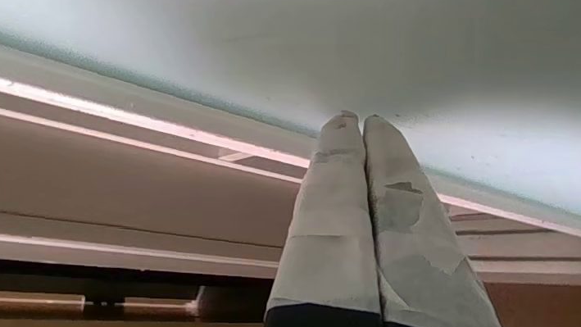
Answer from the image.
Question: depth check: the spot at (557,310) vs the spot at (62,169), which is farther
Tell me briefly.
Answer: The spot at (557,310).

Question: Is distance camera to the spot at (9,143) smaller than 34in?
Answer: Yes

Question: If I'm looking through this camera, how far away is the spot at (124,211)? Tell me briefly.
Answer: Roughly 21.5in.

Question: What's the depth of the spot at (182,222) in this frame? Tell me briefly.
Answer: Maybe 23.0in.

